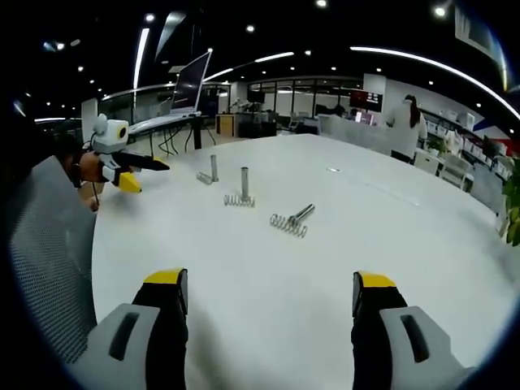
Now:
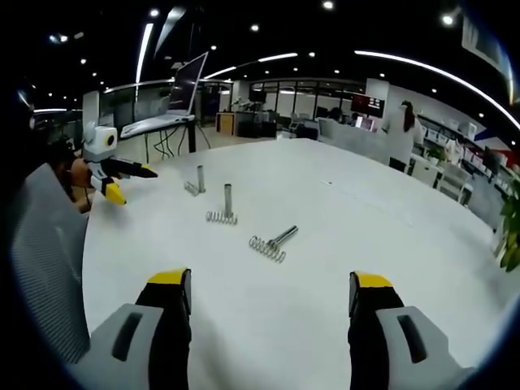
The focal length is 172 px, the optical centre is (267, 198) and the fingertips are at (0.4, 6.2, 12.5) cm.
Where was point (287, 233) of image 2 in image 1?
[306, 210]
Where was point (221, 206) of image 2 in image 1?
[237, 191]
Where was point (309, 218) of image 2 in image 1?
[322, 201]
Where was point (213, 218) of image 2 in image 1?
[230, 201]
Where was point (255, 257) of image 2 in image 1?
[275, 235]
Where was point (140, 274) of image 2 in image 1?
[150, 265]
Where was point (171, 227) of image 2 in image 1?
[187, 213]
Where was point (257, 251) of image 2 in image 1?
[278, 228]
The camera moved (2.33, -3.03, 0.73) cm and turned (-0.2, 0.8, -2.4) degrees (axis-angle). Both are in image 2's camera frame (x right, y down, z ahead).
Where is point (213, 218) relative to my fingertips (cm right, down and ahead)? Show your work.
Same point in image 1: (230, 201)
Lens distortion: small
With the camera's turn undone = (230, 201) rotated by (0.2, -0.8, 2.4) degrees = (227, 199)
Disparity in y = 199 - 218 = -19 px
Pixels from centre = 199 - 198 = 1 px
Depth = (focal length * move down - pixels from centre * move ahead) / disparity = (172 * (-3.03) - 1 * 0.73) / (-19) = (-521.16 - 0.73) / (-19) = -521.89 / (-19) = 27.5 cm
Right of the camera ≈ -9.0 cm
Down from the camera ≈ 3.3 cm
Offset = (right, down, depth) - fingertips = (-9.0, 3.3, 27.5) - (0.4, 6.2, 12.5) = (-9.4, -2.9, 15.0) cm
Between the fingers? no
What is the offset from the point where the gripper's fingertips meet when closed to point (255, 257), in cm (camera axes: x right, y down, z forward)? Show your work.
Same point in image 1: (275, 235)
Lens distortion: too large to triangulate
Estimated depth ≈ 21.7 cm
Right of the camera ≈ -1.5 cm
Down from the camera ≈ 7.9 cm
Offset = (right, down, depth) - fingertips = (-1.5, 7.9, 21.7) - (0.4, 6.2, 12.5) = (-1.9, 1.7, 9.2) cm
Between the fingers? no
